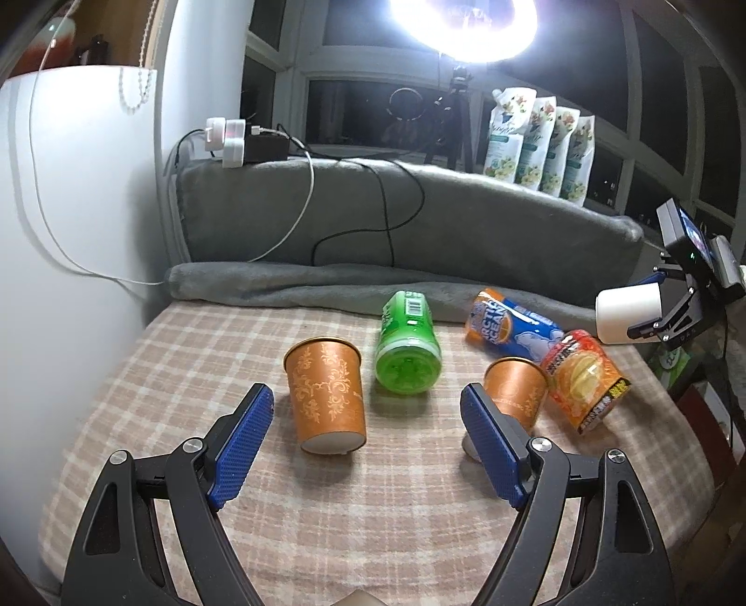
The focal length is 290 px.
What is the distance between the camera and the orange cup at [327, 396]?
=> Around 20.7 centimeters.
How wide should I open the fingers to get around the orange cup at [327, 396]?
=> Close to 5.8 centimeters.
